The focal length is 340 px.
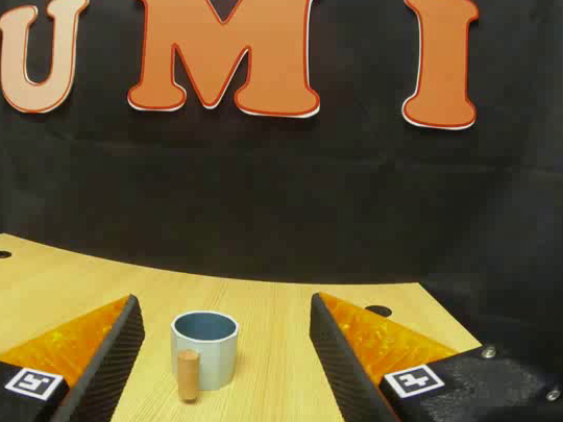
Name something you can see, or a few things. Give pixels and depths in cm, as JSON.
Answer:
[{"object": "short wooden handle", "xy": [189, 375], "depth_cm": 30.2}]

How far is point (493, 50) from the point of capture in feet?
1.617

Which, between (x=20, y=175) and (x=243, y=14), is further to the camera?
(x=20, y=175)

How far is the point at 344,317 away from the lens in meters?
0.131

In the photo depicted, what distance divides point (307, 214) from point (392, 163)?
194 millimetres

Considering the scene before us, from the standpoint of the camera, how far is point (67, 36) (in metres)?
0.502

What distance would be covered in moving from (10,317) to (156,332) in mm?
246

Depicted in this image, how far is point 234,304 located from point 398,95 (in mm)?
521

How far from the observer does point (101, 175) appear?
0.624m

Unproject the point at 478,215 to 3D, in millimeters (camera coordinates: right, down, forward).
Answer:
(425, 30, 630)

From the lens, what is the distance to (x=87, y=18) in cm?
48.9

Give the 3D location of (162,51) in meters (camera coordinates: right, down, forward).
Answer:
(-0.214, -0.331, 0.518)

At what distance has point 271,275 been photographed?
698 millimetres

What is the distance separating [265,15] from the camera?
490 mm

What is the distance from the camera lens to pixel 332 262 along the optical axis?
679 millimetres

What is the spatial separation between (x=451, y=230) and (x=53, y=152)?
89.0cm

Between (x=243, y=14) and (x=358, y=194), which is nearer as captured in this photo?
(x=243, y=14)
